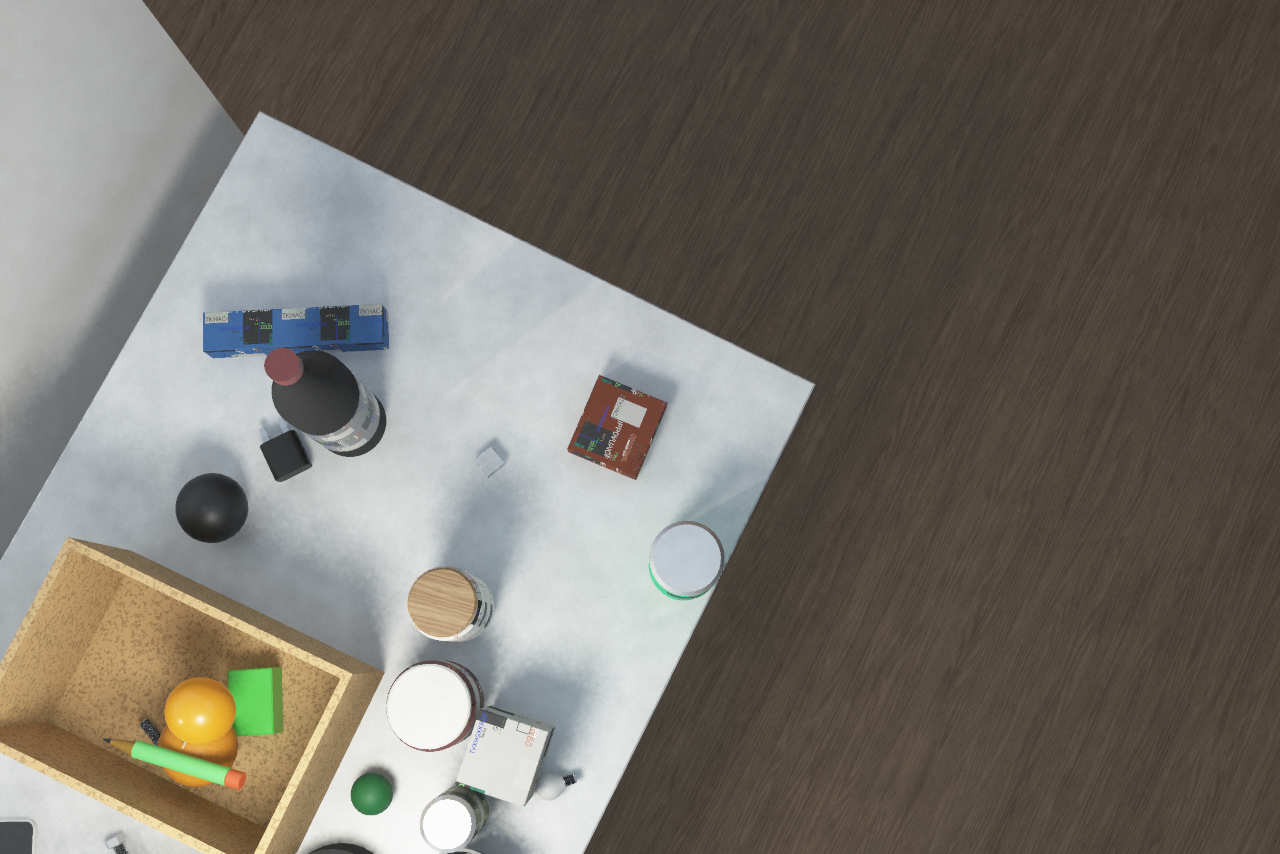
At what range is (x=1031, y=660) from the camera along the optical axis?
208.5 cm

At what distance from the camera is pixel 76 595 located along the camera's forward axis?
1.400m

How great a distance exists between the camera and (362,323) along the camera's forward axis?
4.953 feet

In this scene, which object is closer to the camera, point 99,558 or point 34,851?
point 99,558

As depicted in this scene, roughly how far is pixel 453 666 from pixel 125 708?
14.18 inches

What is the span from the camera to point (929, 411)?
2145 mm

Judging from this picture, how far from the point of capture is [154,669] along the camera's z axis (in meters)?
1.486

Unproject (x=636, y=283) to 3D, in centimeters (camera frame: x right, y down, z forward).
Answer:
(-0.5, -21.9, 217.7)

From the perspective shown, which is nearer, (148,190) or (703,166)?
(148,190)

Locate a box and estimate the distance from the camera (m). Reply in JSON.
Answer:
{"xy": [505, 755], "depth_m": 1.358}

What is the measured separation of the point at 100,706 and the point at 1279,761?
1604 mm

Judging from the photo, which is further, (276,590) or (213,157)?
(213,157)

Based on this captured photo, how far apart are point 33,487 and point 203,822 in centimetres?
55.3

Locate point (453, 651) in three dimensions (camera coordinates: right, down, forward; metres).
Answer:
(-0.195, 0.234, 1.492)

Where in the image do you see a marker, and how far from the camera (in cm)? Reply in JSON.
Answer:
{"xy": [181, 762], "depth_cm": 134.8}

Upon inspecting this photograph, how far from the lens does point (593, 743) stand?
147.6 cm

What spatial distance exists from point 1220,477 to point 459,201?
1.220m

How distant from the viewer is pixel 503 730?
53.60 inches

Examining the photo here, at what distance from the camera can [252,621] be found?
1.367 meters
